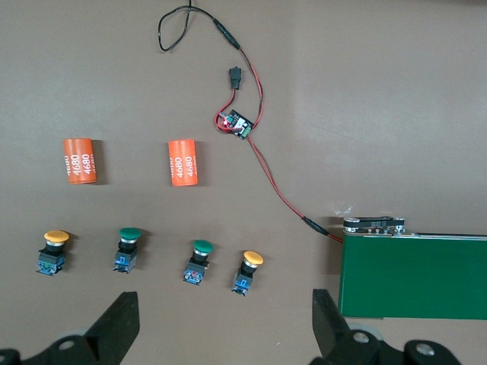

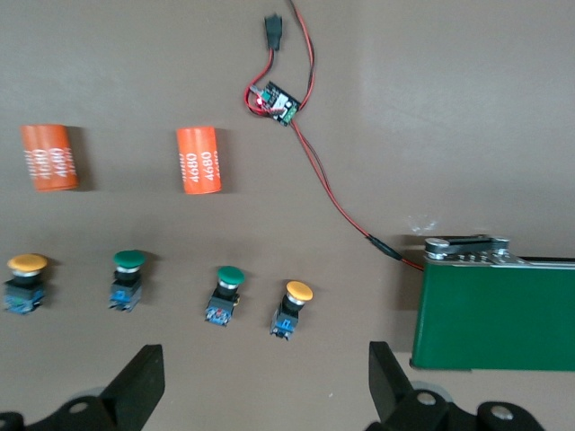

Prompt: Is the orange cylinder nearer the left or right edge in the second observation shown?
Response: left

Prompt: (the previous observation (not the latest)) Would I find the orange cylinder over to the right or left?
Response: left

